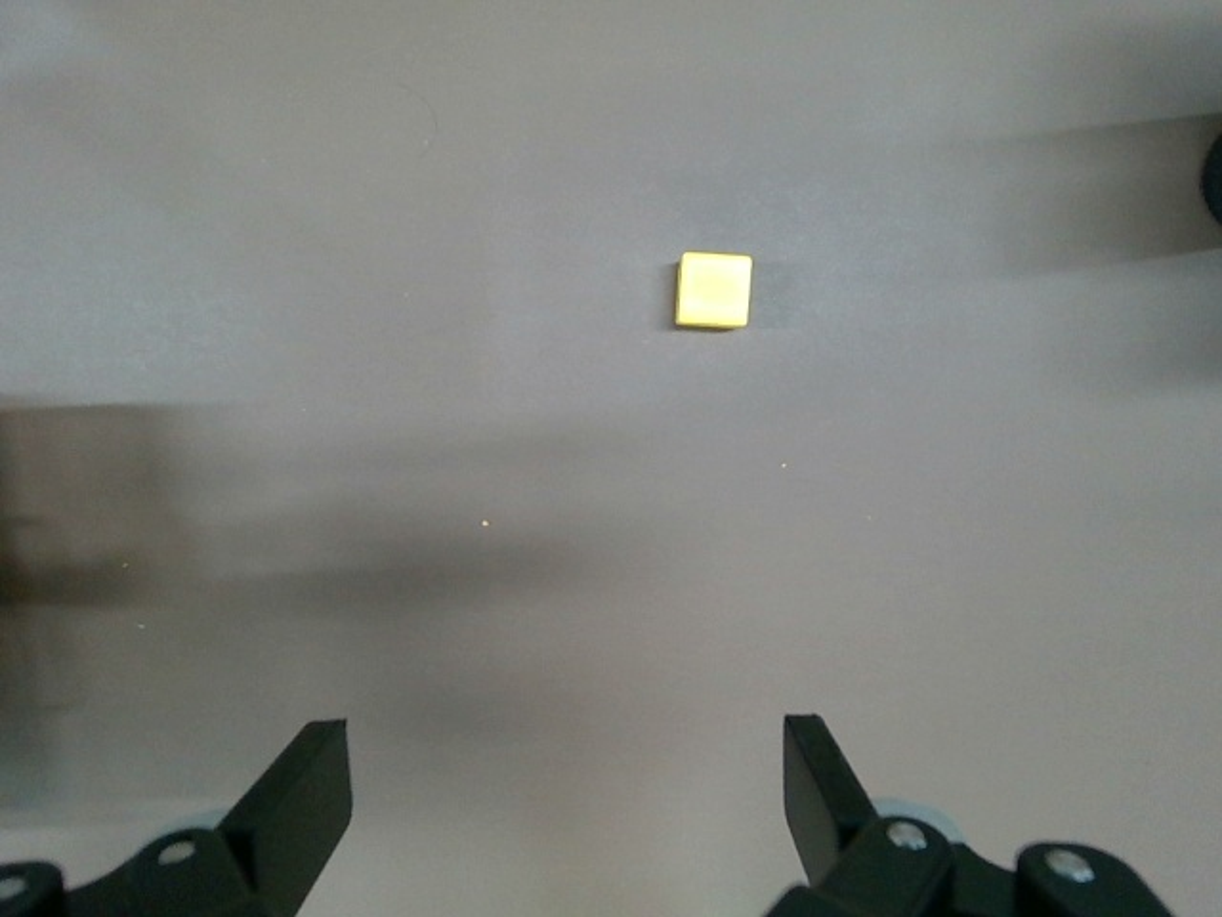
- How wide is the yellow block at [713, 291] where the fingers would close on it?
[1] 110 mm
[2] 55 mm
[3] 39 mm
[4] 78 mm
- 2
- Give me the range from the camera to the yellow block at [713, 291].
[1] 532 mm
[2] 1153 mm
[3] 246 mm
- 1
